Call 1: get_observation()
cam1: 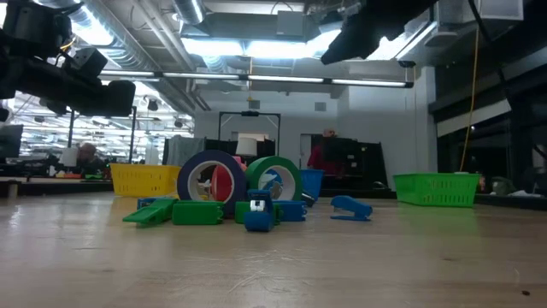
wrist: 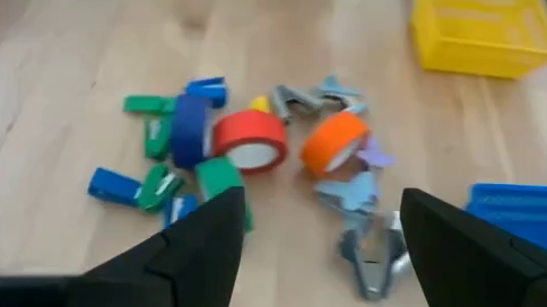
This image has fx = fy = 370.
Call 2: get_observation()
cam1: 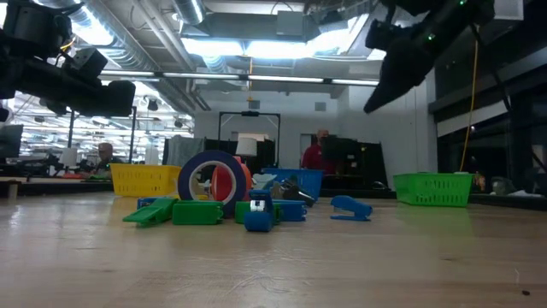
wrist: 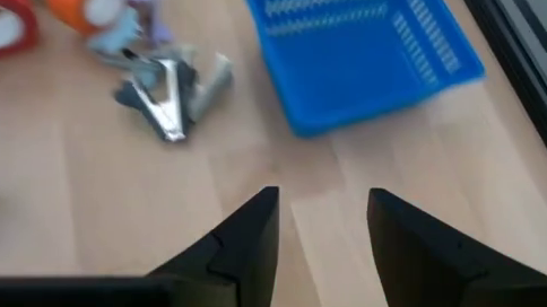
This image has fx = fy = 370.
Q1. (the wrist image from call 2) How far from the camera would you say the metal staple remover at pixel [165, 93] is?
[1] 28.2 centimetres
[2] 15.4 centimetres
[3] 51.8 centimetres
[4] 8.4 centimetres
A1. 1

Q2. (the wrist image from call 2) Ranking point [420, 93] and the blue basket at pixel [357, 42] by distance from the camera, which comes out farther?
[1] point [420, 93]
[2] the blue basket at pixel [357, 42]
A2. 2

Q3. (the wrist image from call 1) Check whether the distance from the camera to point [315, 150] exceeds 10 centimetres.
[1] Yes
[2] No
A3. 1

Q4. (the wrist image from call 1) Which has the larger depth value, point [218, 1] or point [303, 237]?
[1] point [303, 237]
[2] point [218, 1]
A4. 2

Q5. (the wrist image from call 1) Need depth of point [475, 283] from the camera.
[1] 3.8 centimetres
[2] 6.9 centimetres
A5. 2

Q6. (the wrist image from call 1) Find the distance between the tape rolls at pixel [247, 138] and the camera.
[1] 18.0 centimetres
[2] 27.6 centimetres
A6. 2

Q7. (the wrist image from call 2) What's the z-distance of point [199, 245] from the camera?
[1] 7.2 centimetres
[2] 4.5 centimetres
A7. 1

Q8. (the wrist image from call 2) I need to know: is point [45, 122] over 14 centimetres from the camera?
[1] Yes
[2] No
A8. 1

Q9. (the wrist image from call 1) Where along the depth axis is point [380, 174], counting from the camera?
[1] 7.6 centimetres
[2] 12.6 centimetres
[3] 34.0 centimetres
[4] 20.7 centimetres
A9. 3

